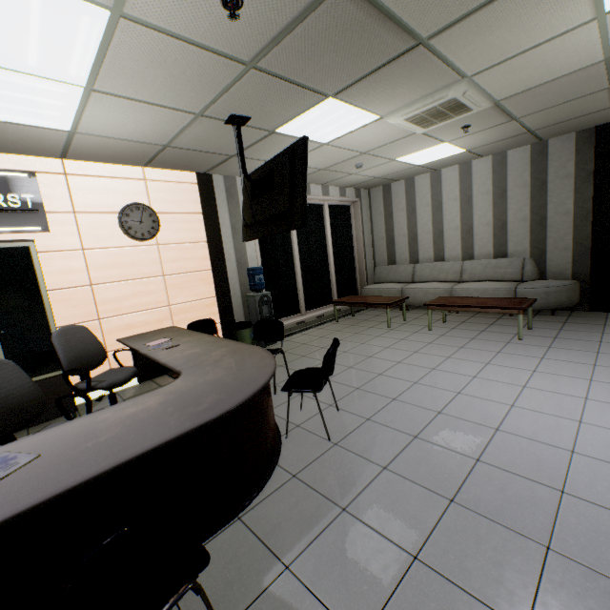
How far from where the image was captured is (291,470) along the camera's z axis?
8.07 ft

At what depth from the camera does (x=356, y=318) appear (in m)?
7.45

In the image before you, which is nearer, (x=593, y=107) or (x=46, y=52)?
(x=46, y=52)

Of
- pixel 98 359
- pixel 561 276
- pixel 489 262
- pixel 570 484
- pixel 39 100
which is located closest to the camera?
pixel 570 484

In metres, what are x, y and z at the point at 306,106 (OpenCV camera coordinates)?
(0.02, -2.19, 3.36)

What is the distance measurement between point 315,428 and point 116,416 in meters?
1.73

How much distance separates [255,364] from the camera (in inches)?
107

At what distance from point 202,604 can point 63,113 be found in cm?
408

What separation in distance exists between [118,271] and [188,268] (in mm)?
1057

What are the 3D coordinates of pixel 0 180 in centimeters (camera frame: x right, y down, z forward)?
(-363, -148, 363)

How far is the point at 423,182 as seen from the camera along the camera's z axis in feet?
24.9

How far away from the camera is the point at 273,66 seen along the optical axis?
8.50ft

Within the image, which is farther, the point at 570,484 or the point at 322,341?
the point at 322,341

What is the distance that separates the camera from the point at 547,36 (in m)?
2.62

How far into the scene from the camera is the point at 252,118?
11.5 feet

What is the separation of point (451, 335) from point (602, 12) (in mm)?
4115

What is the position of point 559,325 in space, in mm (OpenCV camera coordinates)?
(4346, 351, 5219)

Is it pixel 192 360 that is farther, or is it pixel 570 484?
pixel 192 360

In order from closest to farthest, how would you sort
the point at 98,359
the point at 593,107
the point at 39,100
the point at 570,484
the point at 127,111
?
the point at 570,484
the point at 39,100
the point at 127,111
the point at 98,359
the point at 593,107

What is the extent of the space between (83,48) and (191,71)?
739 millimetres

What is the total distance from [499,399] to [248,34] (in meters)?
3.90

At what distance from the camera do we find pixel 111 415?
2066 millimetres

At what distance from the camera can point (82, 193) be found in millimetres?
4223
